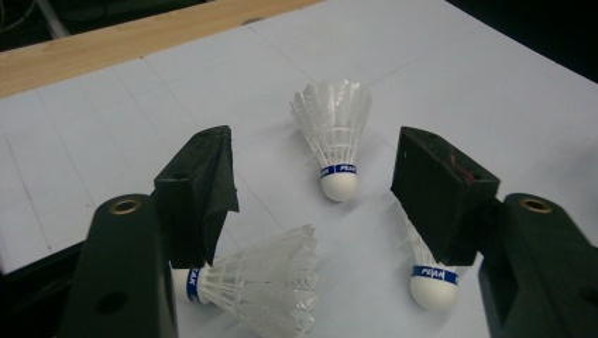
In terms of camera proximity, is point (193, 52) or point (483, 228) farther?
point (193, 52)

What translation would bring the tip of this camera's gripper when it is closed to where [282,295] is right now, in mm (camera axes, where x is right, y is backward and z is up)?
(-12, -23, -58)

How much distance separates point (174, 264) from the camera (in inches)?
3.23

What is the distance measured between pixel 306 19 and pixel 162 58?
0.569 ft

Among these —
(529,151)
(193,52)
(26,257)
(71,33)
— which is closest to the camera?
(26,257)

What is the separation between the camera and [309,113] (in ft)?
0.706

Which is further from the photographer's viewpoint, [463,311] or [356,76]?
[356,76]

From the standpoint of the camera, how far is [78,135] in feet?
0.763

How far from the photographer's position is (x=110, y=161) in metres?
0.222

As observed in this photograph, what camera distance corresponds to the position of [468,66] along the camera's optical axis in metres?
0.343

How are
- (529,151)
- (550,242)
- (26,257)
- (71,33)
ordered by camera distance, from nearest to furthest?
(550,242) < (26,257) < (529,151) < (71,33)

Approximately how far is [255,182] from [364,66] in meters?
0.184

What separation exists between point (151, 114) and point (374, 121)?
0.630 ft

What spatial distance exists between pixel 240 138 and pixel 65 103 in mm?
148

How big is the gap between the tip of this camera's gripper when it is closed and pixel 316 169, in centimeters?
13.0

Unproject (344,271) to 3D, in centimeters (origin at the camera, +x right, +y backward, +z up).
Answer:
(2.9, -19.3, -6.4)

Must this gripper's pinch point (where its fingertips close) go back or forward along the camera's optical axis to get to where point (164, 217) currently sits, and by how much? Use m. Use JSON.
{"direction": "back", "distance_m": 0.030}

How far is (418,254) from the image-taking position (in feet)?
0.602

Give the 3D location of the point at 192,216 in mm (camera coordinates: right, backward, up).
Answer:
(-27, -78, -12)

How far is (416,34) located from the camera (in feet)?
1.219

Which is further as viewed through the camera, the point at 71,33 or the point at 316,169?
the point at 71,33

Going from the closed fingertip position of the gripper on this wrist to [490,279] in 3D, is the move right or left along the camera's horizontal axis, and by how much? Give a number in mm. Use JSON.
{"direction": "right", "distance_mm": 40}

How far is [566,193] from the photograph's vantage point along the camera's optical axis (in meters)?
0.250

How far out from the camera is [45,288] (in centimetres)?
6.3

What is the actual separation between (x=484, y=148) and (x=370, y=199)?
12.7 cm

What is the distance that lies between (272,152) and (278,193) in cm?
3.8

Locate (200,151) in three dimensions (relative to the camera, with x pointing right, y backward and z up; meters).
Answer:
(-0.029, -0.090, 0.005)
